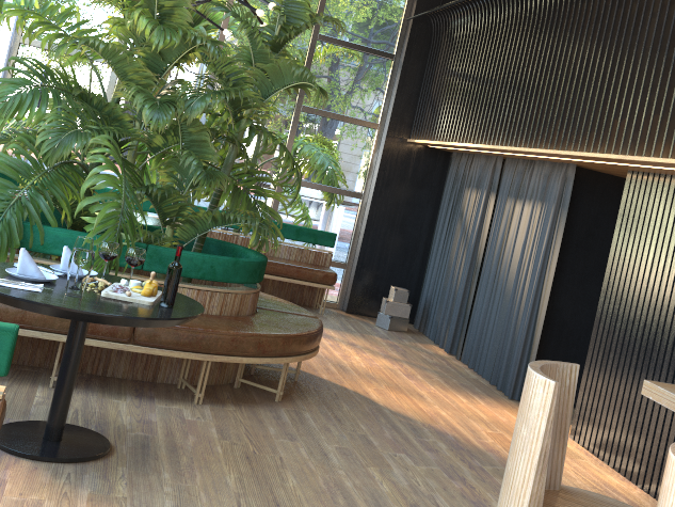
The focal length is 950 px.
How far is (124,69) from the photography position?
6464 millimetres

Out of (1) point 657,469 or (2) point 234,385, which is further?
(2) point 234,385

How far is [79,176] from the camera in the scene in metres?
6.53

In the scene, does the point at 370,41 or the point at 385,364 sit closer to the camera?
the point at 385,364

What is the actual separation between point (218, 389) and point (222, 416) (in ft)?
2.04

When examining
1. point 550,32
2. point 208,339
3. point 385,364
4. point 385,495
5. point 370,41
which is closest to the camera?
point 385,495

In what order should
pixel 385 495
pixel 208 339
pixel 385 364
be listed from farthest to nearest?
pixel 385 364 → pixel 208 339 → pixel 385 495

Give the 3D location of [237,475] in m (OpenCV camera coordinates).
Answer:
(-0.47, 1.08, 4.86)

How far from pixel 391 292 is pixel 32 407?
5433mm

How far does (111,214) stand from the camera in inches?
228

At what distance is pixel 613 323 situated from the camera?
6.65m

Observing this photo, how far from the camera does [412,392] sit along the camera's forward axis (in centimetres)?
746

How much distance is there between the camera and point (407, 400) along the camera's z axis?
7144 millimetres

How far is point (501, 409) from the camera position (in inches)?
295

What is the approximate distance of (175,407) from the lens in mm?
5817

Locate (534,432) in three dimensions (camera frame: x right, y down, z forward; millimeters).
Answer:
(572, 518, 2748)

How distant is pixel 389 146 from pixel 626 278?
4.49 metres

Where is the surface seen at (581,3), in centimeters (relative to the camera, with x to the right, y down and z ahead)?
(185, -190, 693)

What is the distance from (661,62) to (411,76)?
16.6ft

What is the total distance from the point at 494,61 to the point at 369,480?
4.65 m

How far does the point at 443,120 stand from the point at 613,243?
3.24 metres

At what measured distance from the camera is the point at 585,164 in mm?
7338

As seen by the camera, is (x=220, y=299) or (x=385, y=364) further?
(x=385, y=364)
